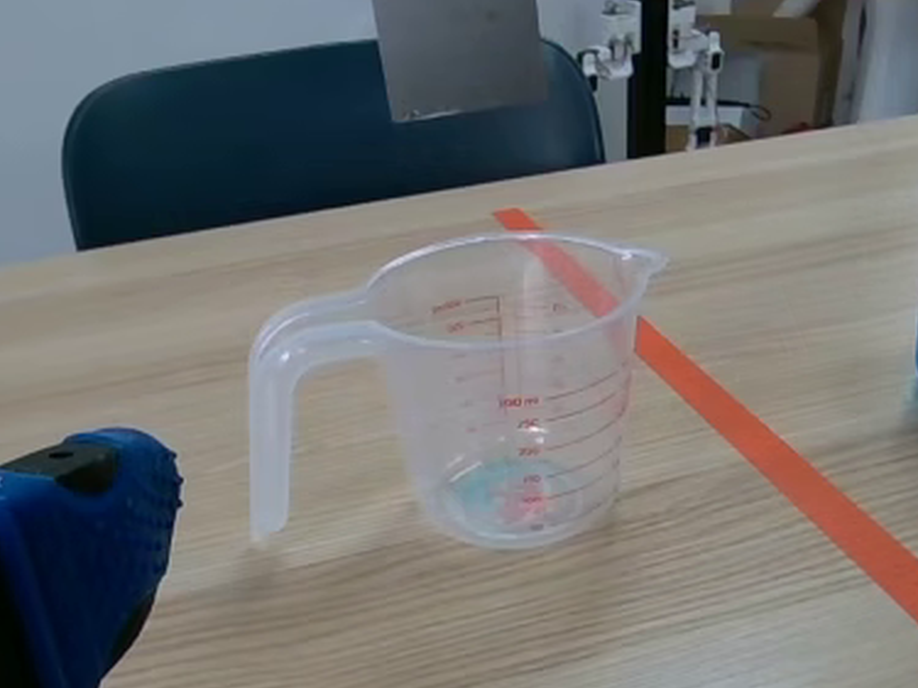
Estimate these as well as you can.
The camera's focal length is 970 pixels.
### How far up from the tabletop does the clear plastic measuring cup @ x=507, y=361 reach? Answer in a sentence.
It's 8.9 centimetres tall.

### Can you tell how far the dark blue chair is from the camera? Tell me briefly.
About 74.5 centimetres from the camera.

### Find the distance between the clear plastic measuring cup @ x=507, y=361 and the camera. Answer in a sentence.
It's 28.0 centimetres away.

